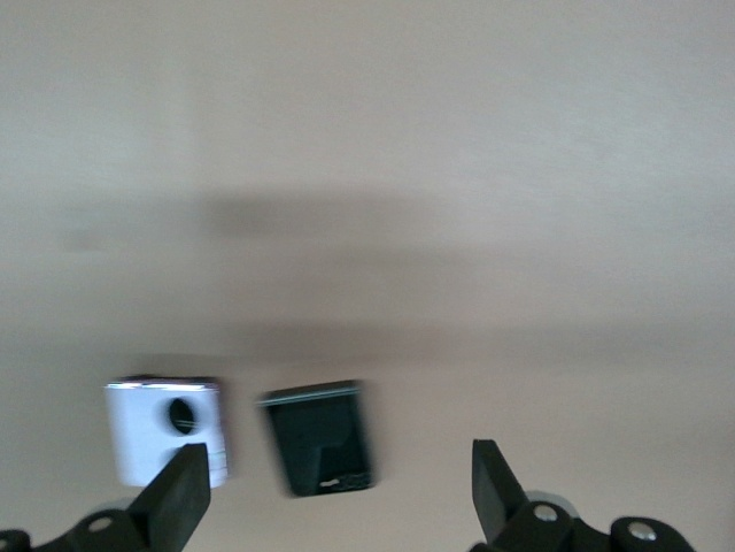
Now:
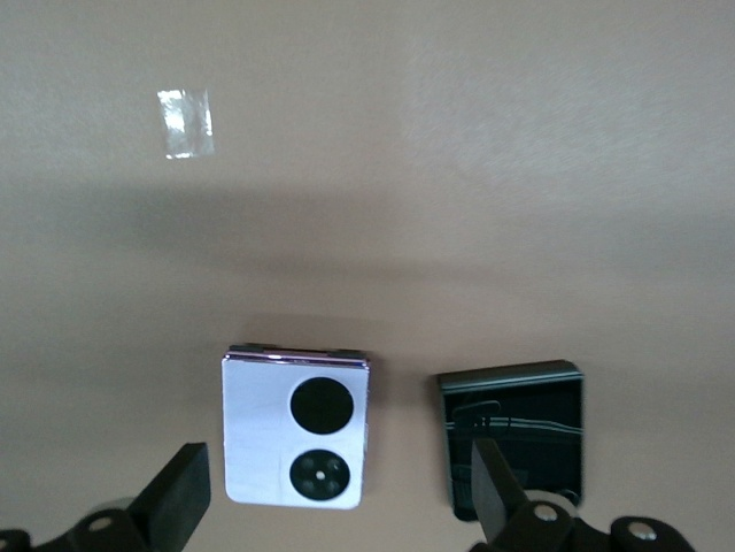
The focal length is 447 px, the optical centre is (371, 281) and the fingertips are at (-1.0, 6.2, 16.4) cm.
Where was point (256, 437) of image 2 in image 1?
[137, 439]
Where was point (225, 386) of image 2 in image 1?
[109, 404]
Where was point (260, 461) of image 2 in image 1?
[142, 456]
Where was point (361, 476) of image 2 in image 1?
[217, 464]
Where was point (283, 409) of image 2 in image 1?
[154, 420]
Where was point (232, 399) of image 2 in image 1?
[115, 413]
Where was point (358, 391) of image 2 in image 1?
[206, 406]
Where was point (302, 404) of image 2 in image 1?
[167, 415]
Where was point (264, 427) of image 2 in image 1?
[142, 432]
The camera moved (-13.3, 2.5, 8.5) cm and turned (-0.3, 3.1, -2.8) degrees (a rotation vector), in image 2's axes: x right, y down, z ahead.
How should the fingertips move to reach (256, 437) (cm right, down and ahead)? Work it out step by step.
Match in image 1: (137, 439)
Lens distortion: small
With the camera's turn undone = (137, 439) rotated by (0.3, -3.1, 2.8) degrees = (98, 429)
Disparity in x = 98 - 256 = -158 px
Pixels from centre = 98 - 371 = -273 px
Depth = (focal length × move right - pixels from centre × move ahead) / disparity = (447 × (-13.3) - (-273) × 8.5) / (-158) = (-5945.1 - (-2320.5)) / (-158) = -3624.6 / (-158) = 22.9 cm
Right of the camera = (x - centre x) × depth / focal length = (256 - 371) × 22.9 / 447 = -5.9 cm
Down from the camera = (y - centre y) × depth / focal length = (437 - 281) × 22.9 / 447 = 8.0 cm
From the fingertips = (right, down, depth) - fingertips = (-5.9, 8.0, 22.9) - (-1.0, 6.2, 16.4) = (-4.9, 1.8, 6.5) cm
Would the fingertips close on that exact spot? no
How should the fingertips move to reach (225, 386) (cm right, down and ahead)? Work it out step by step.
Match in image 1: (109, 404)
Lens distortion: small
With the camera's turn undone = (109, 404) rotated by (0.3, -3.1, 2.8) degrees = (70, 392)
Disparity in x = 70 - 225 = -155 px
Pixels from centre = 70 - 371 = -301 px
Depth = (focal length × move right - pixels from centre × move ahead) / disparity = (447 × (-13.3) - (-301) × 8.5) / (-155) = (-5945.1 - (-2558.5)) / (-155) = -3386.6 / (-155) = 21.8 cm
Right of the camera = (x - centre x) × depth / focal length = (225 - 371) × 21.8 / 447 = -7.1 cm
Down from the camera = (y - centre y) × depth / focal length = (386 - 281) × 21.8 / 447 = 5.1 cm
From the fingertips = (right, down, depth) - fingertips = (-7.1, 5.1, 21.8) - (-1.0, 6.2, 16.4) = (-6.1, -1.1, 5.4) cm
Would the fingertips close on that exact spot? no
